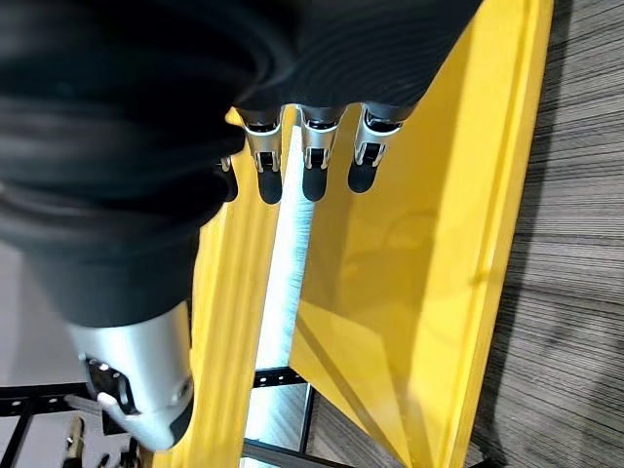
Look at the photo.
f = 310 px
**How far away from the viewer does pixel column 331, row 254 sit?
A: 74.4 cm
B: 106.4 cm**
A

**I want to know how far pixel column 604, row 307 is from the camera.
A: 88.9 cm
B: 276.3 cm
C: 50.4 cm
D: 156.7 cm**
C

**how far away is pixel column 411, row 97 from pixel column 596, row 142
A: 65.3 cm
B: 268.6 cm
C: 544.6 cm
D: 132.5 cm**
A

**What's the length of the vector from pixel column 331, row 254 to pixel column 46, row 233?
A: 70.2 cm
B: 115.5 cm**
A

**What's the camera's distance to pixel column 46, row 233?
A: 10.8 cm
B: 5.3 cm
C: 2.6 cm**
B

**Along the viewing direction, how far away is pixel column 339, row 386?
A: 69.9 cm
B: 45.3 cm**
A

